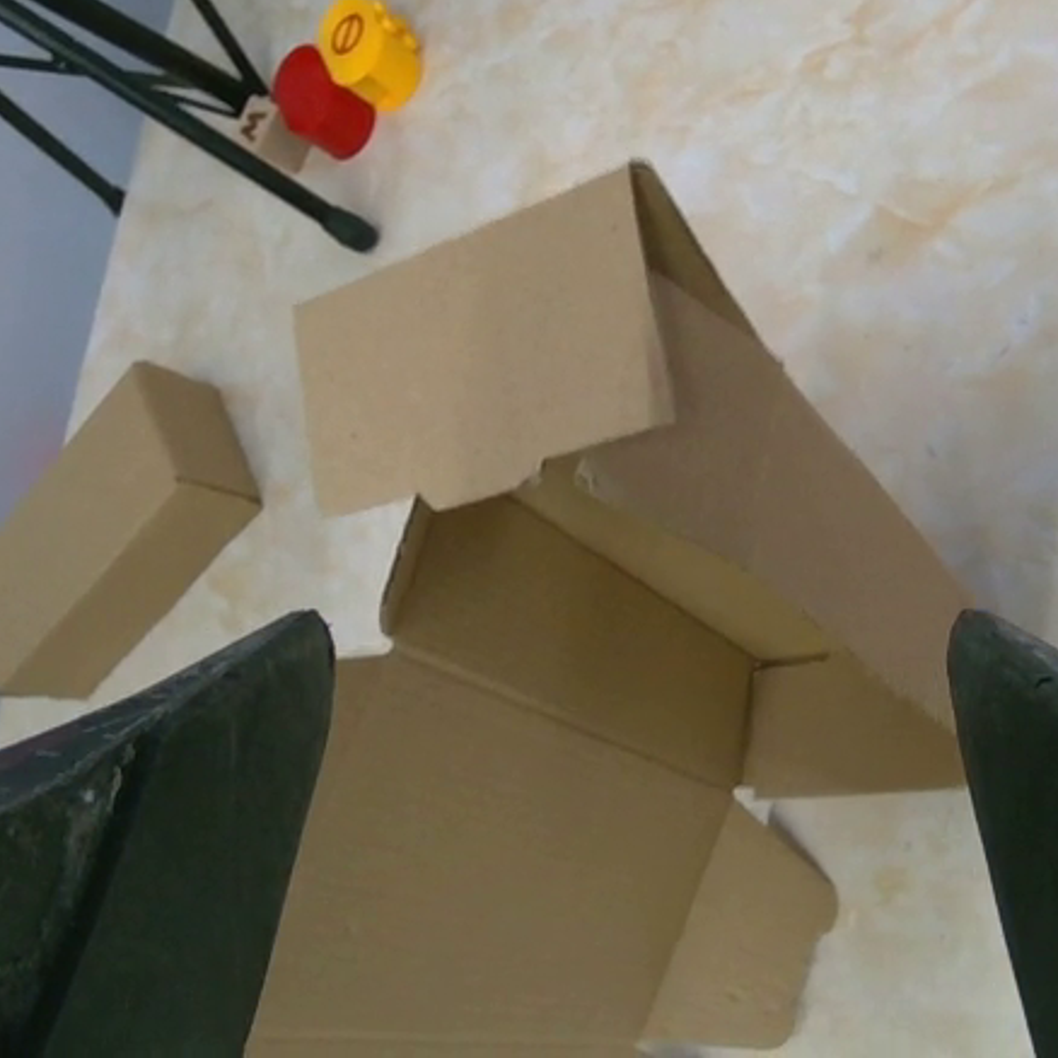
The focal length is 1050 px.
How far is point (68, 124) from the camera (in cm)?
70.7
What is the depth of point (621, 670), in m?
0.32
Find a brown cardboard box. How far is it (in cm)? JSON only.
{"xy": [143, 501], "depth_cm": 53.5}
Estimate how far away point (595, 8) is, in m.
0.52
